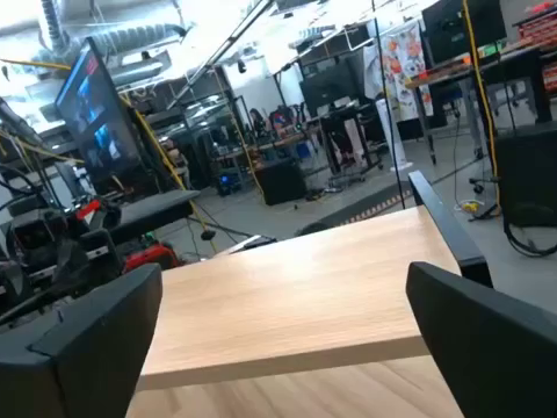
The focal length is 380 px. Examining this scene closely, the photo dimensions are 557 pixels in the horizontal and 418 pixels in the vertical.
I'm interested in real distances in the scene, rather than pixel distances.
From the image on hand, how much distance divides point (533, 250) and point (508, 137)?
62.5cm

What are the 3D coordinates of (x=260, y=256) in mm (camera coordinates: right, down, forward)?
(-19, 47, 380)

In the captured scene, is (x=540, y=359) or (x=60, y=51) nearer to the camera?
(x=540, y=359)

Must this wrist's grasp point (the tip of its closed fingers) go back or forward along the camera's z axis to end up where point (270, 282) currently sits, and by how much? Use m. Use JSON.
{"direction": "forward", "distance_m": 0.200}

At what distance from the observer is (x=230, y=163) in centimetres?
540.2

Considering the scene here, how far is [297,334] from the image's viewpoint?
0.735 feet

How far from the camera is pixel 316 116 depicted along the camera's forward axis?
487.4 cm

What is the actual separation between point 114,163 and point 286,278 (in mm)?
1072

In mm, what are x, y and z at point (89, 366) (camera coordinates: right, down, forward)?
(-35, 29, 67)

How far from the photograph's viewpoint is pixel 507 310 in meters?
0.076

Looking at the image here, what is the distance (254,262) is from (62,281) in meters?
0.292

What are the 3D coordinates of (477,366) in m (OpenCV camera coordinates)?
(0.042, 0.033, 0.082)

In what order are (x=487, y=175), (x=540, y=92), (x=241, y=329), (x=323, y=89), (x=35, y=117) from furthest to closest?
1. (x=323, y=89)
2. (x=35, y=117)
3. (x=487, y=175)
4. (x=540, y=92)
5. (x=241, y=329)

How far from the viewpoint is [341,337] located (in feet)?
0.681

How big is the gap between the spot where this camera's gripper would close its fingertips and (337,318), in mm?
130

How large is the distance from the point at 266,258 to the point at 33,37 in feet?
14.357

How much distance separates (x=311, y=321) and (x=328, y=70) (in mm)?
4978

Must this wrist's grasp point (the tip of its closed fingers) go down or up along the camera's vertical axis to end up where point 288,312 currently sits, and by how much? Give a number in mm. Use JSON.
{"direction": "down", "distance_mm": 50}

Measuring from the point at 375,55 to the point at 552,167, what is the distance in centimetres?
356.8

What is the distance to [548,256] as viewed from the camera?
6.193ft

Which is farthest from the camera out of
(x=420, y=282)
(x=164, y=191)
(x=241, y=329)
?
(x=164, y=191)

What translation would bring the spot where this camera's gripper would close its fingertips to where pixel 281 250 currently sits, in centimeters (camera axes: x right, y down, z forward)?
(-0.1, 2.1, 26.5)

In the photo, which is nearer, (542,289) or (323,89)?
(542,289)

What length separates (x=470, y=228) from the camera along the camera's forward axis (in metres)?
2.479

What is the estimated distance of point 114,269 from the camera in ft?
1.819

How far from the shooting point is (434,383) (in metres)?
0.348

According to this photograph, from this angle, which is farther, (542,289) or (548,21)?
(548,21)
